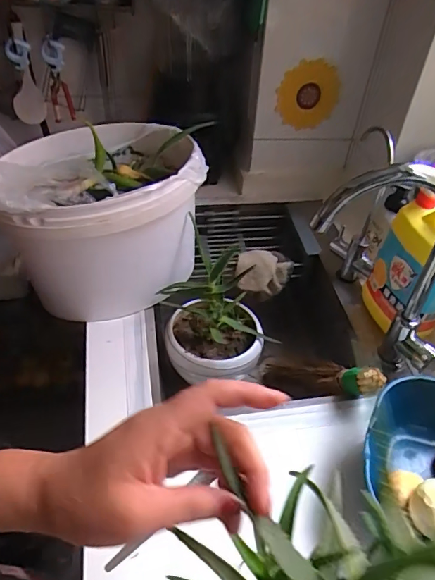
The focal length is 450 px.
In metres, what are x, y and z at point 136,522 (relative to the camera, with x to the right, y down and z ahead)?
(-0.042, 0.121, 0.224)

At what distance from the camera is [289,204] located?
108.8 cm

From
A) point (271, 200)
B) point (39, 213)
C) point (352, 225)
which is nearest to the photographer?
point (39, 213)

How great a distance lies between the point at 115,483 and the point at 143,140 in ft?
2.251

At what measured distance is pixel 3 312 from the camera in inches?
48.22

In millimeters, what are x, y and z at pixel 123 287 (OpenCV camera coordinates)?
(-153, -2, 743)

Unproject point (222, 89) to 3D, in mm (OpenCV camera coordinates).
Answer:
(12, -417, 982)

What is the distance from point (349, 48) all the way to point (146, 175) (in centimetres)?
57.5

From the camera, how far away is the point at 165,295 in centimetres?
79.2

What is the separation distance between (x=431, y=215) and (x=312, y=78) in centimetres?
43.0

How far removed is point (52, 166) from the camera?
0.713 m

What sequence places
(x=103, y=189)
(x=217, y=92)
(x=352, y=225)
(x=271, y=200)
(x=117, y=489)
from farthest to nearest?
(x=271, y=200)
(x=217, y=92)
(x=352, y=225)
(x=103, y=189)
(x=117, y=489)

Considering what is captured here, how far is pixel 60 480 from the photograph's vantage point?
0.786ft

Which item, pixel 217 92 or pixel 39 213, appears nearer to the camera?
pixel 39 213

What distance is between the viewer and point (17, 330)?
1278 millimetres

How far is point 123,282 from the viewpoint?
733 mm

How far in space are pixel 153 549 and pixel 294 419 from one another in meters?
0.267

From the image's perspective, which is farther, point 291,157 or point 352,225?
point 291,157

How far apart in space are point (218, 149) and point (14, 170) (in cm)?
50.5

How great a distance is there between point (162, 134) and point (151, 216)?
8.19 inches

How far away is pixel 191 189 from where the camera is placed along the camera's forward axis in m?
0.723

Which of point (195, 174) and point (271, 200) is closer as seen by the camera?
point (195, 174)

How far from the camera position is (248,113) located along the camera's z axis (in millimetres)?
1005
